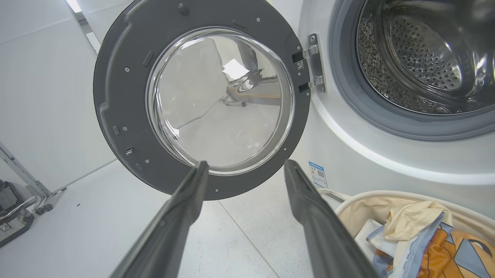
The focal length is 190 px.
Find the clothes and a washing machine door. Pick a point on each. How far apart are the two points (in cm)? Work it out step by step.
Clothes: at (422, 239), depth ≈ 32.0 cm
Washing machine door: at (120, 104), depth ≈ 36.4 cm
Offset across the image ≈ 60.8 cm
Depth offset = 36.4 − 32.0 = 4.4 cm
Straight-line distance = √(offset across the image² + depth offset²) = √(60.8² + 4.4²) = 61.0 cm
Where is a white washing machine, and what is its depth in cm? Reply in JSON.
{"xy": [348, 146], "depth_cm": 53.3}
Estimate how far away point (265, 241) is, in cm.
69.2
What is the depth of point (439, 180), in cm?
37.1
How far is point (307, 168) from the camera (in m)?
0.79
